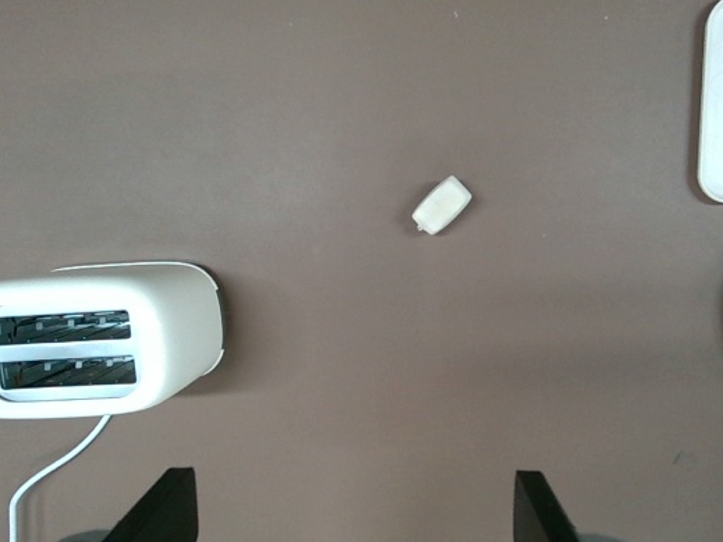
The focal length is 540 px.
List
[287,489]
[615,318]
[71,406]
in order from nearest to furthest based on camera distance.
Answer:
[71,406]
[615,318]
[287,489]

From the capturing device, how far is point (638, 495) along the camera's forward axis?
61.9cm

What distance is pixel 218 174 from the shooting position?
0.626 metres

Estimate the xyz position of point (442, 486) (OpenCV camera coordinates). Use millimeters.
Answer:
(98, 261, 635)

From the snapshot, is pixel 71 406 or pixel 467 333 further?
pixel 467 333

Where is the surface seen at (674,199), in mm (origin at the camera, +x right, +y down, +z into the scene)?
(353, -80, 592)

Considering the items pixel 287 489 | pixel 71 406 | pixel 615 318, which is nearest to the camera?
pixel 71 406

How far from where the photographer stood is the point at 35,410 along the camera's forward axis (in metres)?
0.514

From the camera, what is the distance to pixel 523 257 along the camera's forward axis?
1.997ft

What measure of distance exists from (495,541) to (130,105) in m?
0.667

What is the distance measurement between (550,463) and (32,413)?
55.7cm

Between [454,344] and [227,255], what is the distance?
0.926 ft

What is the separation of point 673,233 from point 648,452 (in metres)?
0.260

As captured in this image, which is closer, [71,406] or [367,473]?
[71,406]

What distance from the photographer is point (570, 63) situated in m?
0.589

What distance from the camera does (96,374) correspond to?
1.787 ft

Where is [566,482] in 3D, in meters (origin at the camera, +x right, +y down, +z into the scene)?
(0.247, 0.255, 0.624)

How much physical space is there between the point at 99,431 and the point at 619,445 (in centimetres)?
62.6

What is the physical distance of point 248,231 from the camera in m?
0.629

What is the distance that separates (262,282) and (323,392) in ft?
0.485

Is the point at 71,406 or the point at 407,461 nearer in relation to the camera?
the point at 71,406

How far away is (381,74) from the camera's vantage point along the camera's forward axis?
0.605 m

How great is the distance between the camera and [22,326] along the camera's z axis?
532 millimetres
